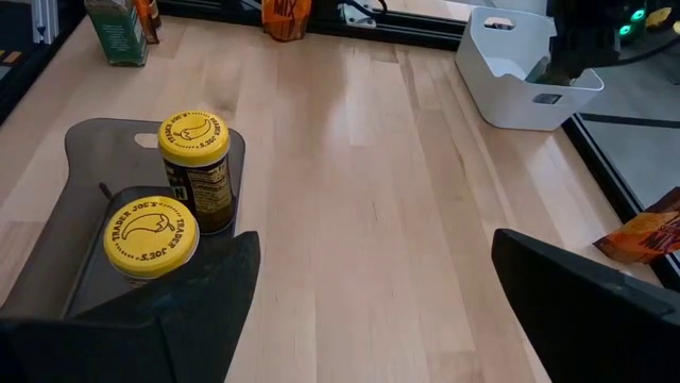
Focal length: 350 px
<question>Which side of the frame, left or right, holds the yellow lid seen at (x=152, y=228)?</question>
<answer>left</answer>
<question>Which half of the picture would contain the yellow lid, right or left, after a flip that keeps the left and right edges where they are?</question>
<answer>left</answer>
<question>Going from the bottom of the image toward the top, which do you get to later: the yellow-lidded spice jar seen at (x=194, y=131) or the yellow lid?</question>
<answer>the yellow-lidded spice jar</answer>
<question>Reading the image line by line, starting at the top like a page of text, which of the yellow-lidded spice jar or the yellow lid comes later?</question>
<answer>the yellow lid</answer>
